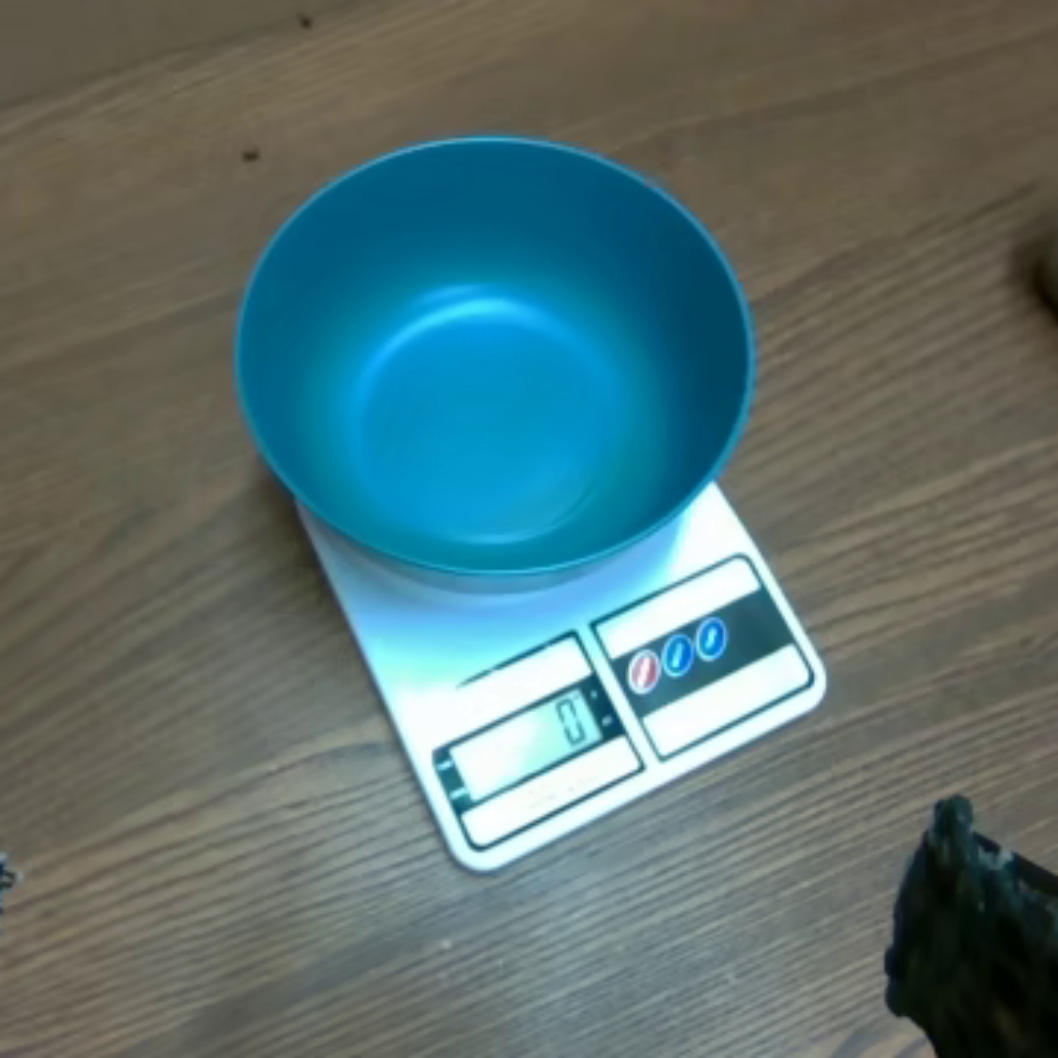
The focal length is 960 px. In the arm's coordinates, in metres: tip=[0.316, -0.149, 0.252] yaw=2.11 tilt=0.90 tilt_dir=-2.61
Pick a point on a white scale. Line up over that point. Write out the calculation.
White scale: pixel (568, 689)
Spot straight below the gripper: (447, 949)
Gap right in the picture ~ 0.042 m
Gap up in the picture ~ 0.086 m
Picture right, in the arm's axes = (cos(yaw), sin(yaw)) = (cos(2.11), sin(2.11)) = (-0.513, 0.858)
Picture up, in the arm's axes = (-sin(yaw), cos(yaw)) = (-0.858, -0.513)
Move = gap right * picture right + gap up * picture up = 0.042 * (-0.513, 0.858) + 0.086 * (-0.858, -0.513) = (-0.095, -0.008) m
Target = tip + move = (0.316, -0.149) + (-0.095, -0.008) = (0.221, -0.157) m
Distance to move = sqrt((-0.095)**2 + (-0.008)**2) = 0.095 m
Lined up before the move (within 0.02 m)? 0.095 >= 0.02, so no
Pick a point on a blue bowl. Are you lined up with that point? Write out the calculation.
Blue bowl: pixel (498, 351)
Spot straight below the gripper: (447, 949)
Gap right in the picture ~ 0.017 m
Gap up in the picture ~ 0.216 m
Picture right, in the arm's axes = (cos(yaw), sin(yaw)) = (cos(2.11), sin(2.11)) = (-0.513, 0.858)
Picture up, in the arm's axes = (-sin(yaw), cos(yaw)) = (-0.858, -0.513)
Move = gap right * picture right + gap up * picture up = 0.017 * (-0.513, 0.858) + 0.216 * (-0.858, -0.513) = (-0.194, -0.096) m
Target = tip + move = (0.316, -0.149) + (-0.194, -0.096) = (0.122, -0.245) m
Distance to move = sqrt((-0.194)**2 + (-0.096)**2) = 0.216 m
Lined up (within 0.02 m)? 0.216 >= 0.02, so no
